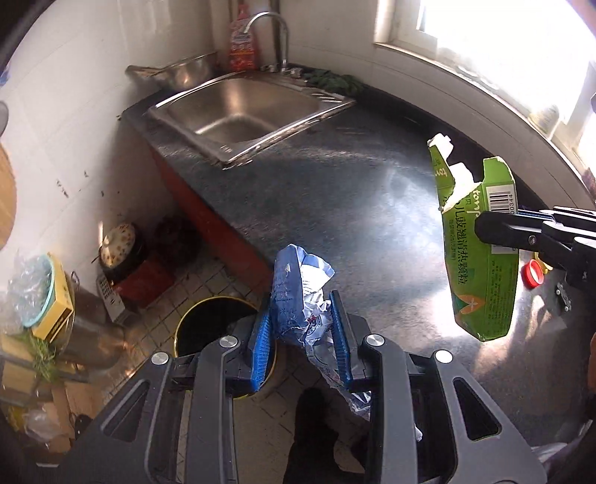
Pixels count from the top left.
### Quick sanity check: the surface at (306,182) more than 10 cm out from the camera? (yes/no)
Yes.

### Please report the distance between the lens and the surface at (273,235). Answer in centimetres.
28.7 cm.

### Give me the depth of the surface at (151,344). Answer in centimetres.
86.4 cm.

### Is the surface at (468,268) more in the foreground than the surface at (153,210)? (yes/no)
Yes.

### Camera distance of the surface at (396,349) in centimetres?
7.1 cm.

